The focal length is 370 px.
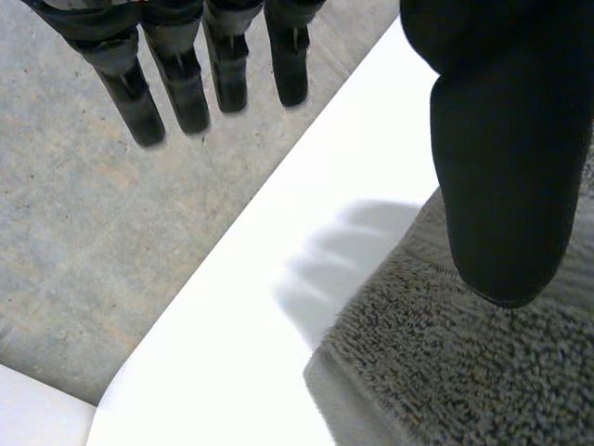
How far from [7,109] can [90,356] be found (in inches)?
12.11

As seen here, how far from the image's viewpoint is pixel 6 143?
40.0 cm

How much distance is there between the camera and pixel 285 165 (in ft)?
1.60

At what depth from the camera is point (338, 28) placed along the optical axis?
51.0 cm

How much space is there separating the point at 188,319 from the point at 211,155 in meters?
0.21

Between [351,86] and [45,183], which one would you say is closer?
[45,183]

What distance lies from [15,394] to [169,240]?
231 millimetres

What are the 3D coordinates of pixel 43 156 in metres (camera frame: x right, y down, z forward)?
(-0.292, -0.080, 0.414)

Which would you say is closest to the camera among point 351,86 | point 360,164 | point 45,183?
point 360,164

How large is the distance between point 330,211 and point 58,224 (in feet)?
1.07

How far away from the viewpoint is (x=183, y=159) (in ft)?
1.53

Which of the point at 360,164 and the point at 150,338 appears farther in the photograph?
the point at 150,338

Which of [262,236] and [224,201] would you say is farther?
[224,201]

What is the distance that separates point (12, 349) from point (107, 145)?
0.887 feet

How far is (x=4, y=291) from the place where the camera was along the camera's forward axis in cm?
42.1

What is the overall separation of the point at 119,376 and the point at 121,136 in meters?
0.30

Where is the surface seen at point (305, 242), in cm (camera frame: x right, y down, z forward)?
(0.7, 1.5, 33.5)

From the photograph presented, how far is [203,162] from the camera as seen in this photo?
47.5 centimetres

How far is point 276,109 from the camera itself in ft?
1.63

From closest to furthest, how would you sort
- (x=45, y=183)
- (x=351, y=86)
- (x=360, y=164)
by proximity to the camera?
1. (x=360, y=164)
2. (x=45, y=183)
3. (x=351, y=86)

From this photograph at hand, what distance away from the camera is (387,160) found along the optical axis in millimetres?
325

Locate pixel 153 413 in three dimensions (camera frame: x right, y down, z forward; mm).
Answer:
(-124, 162, 312)

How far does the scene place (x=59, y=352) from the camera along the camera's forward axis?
1.481ft
